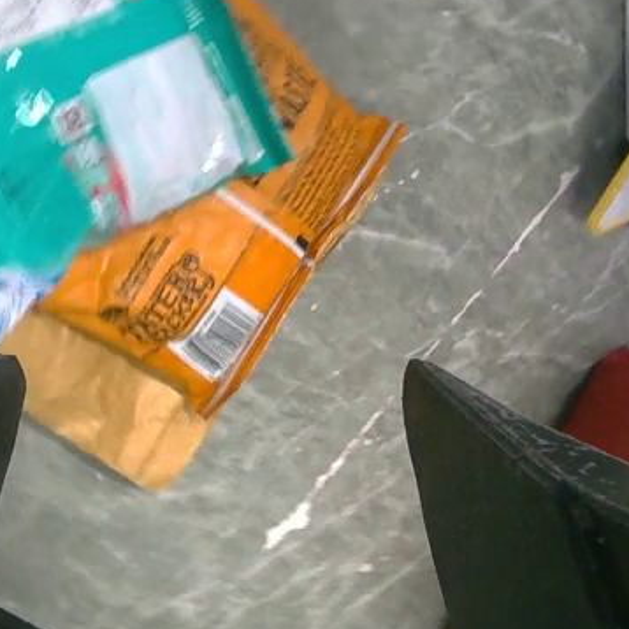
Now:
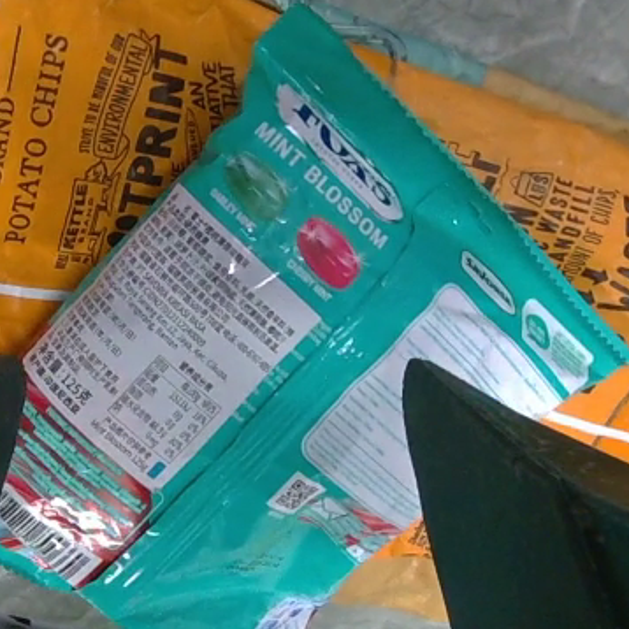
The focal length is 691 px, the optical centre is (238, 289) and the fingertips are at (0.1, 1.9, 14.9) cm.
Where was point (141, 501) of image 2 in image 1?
out of view
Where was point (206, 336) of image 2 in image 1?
out of view
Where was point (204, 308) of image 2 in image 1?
out of view
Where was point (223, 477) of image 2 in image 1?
[27, 76]
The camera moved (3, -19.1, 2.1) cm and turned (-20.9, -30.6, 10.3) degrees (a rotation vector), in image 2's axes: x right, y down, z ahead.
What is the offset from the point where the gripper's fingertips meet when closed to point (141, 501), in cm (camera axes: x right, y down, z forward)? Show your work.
Same point in image 1: out of view, so can't triangulate
Depth by eye ≈ 17.0 cm
Right of the camera = (x − centre x) × depth / focal length = (141 − 238) × 17.0 / 691 = -2.4 cm
Down from the camera = (y − centre y) × depth / focal length = (501 − 289) × 17.0 / 691 = 5.2 cm
Offset = (right, down, depth) − fingertips = (-2.4, 5.2, 17.0) − (0.1, 1.9, 14.9) = (-2.5, 3.3, 2.1) cm
If I closed now, would that point be between the fingertips? no
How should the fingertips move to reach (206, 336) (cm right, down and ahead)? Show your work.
Same point in image 1: out of view, so can't triangulate
Depth by eye ≈ 16.7 cm
Right of the camera = (x − centre x) × depth / focal length = (206 − 238) × 16.7 / 691 = -0.8 cm
Down from the camera = (y − centre y) × depth / focal length = (336 − 289) × 16.7 / 691 = 1.1 cm
Offset = (right, down, depth) − fingertips = (-0.8, 1.1, 16.7) − (0.1, 1.9, 14.9) = (-0.9, -0.8, 1.8) cm
If I closed now, would that point be between the fingertips? no
